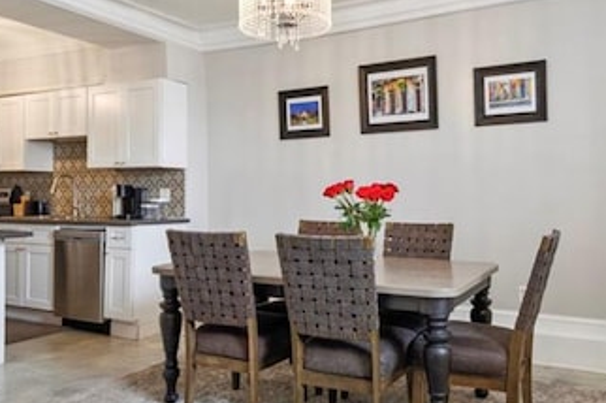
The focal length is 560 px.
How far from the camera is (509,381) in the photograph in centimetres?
228

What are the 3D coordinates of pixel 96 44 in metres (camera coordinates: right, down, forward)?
(-1.78, -1.38, 5.07)

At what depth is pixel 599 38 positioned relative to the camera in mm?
3419

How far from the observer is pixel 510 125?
12.3 ft

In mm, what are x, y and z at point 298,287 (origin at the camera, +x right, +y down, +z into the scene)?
(-12, 374, 2455)

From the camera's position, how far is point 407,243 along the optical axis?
353 centimetres

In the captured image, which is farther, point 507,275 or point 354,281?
point 507,275

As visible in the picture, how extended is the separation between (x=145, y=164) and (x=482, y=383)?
3.48 meters

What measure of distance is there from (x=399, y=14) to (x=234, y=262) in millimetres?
2509

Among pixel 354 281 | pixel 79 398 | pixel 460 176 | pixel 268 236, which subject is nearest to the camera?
pixel 354 281

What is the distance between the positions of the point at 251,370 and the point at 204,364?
0.31 m

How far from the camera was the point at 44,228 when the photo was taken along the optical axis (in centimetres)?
512

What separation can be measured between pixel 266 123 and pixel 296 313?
2.68 m

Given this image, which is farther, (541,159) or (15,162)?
(15,162)

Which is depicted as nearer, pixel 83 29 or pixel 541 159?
pixel 541 159

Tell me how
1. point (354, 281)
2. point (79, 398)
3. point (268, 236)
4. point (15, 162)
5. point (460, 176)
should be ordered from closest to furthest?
point (354, 281), point (79, 398), point (460, 176), point (268, 236), point (15, 162)

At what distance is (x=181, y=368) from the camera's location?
3689 millimetres

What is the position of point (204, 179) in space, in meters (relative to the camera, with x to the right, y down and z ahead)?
(-0.89, -0.20, 5.22)

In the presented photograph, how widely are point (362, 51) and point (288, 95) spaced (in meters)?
0.74

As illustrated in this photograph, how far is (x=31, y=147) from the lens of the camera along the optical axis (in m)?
5.81

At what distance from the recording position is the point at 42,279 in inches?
202

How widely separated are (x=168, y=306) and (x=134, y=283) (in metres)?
1.60

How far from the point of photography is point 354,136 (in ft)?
14.5
